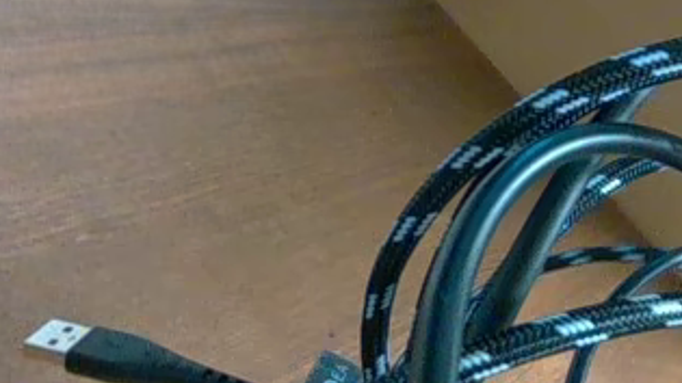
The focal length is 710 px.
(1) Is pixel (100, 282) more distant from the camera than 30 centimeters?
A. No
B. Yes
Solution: B
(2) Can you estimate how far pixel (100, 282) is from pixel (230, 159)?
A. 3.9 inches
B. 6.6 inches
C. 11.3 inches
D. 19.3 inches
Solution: B
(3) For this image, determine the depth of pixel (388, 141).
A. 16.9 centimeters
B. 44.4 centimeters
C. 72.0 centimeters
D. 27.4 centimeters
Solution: C
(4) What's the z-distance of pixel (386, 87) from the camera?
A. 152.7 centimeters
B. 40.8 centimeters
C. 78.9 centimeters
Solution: C
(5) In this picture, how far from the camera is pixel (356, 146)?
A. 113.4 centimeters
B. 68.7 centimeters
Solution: B
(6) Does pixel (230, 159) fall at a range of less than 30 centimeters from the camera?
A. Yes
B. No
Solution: B
